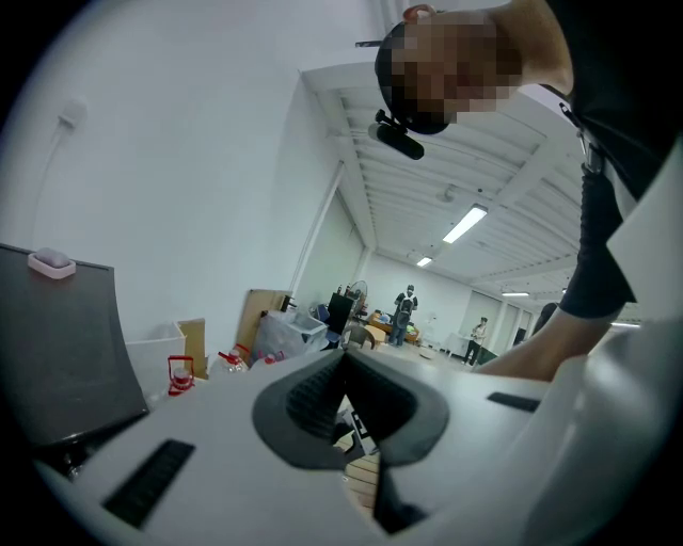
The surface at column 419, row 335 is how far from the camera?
5.09 m
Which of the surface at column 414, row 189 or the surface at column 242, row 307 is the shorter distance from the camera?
the surface at column 242, row 307
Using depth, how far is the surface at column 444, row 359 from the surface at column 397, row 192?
4.78 m
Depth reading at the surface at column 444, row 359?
4.01 m
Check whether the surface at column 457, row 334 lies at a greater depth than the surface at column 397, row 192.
yes
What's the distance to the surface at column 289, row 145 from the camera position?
0.98 m
